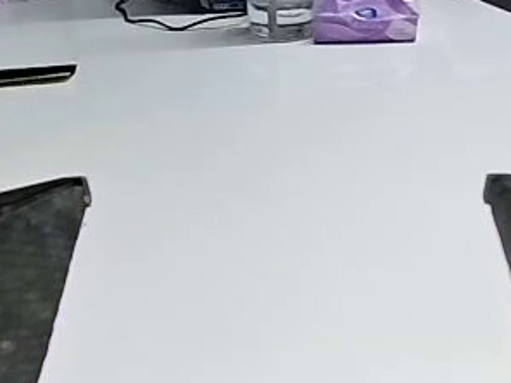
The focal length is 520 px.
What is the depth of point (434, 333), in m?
0.229
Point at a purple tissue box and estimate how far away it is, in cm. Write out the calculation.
Pixel: (366, 4)
Edge pixels: (315, 6), (415, 6)
Size in the image = 415 - 315 = 100 px
True size ~ 11.2 cm
Distance from the camera = focal length * true size / size in the image = 520 * 11.2 / 100 = 58.2 cm
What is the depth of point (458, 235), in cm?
28.8
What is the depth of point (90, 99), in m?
0.461
